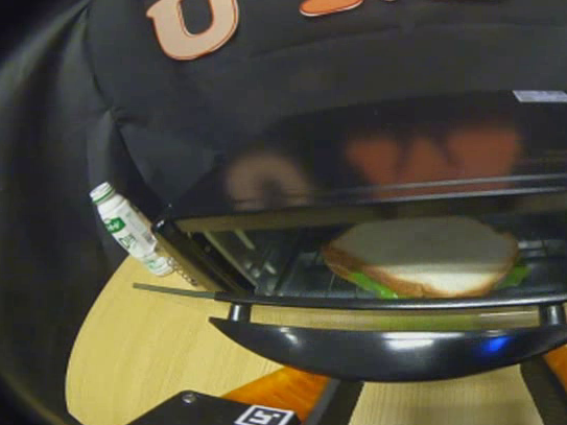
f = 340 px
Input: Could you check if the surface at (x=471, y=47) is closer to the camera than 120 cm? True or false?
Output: True.
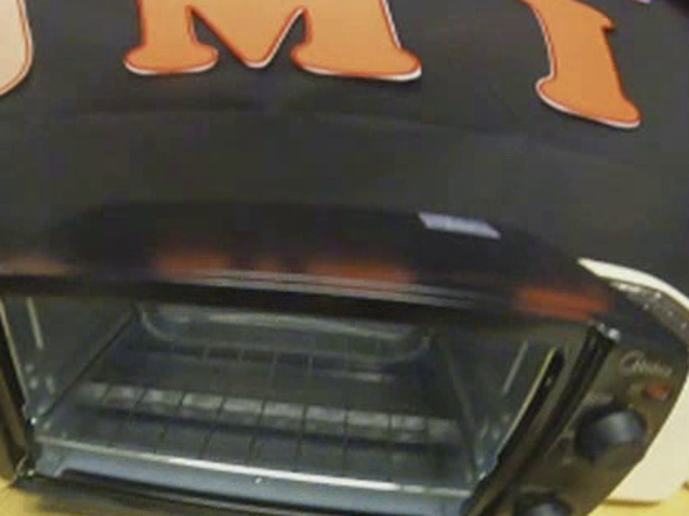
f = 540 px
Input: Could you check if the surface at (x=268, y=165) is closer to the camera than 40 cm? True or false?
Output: False.
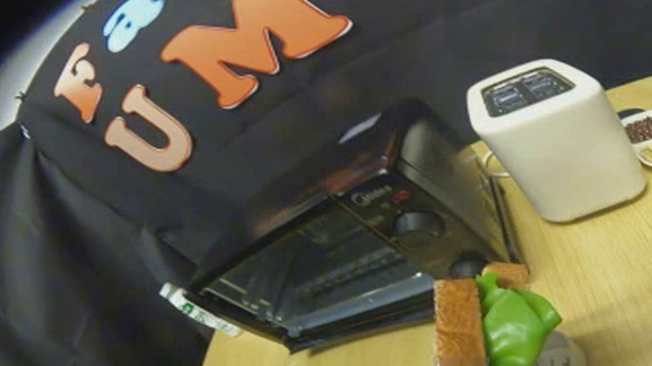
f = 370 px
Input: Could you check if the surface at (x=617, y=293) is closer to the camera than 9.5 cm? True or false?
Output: False.
